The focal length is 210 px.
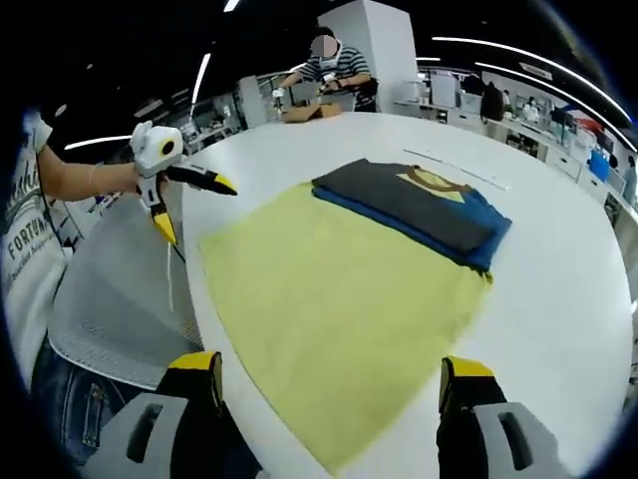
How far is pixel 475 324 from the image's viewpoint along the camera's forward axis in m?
0.151

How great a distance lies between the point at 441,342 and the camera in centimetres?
14.9

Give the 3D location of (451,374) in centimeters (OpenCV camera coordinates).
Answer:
(5.7, 5.4, 7.4)

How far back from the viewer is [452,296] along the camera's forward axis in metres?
0.175

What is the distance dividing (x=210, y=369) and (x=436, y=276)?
0.206 m

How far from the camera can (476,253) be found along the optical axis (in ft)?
0.673

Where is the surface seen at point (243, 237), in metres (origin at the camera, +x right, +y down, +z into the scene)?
(-0.129, -0.032, 0.306)

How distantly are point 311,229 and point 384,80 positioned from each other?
3.050 metres

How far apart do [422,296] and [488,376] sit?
0.123 m

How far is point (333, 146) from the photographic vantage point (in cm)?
58.1

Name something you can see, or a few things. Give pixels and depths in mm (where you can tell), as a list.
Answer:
- grey mesh chair (110, 289)
- white table (568, 299)
- pale yellow template sheet (339, 299): 202 mm

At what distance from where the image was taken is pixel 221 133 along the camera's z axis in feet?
13.497

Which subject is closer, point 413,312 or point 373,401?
point 373,401

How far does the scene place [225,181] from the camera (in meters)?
0.303

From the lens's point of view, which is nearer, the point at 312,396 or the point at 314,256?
the point at 312,396

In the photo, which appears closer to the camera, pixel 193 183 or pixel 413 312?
pixel 413 312

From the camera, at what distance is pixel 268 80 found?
12.928 feet

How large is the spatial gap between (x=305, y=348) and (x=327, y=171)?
0.377 meters
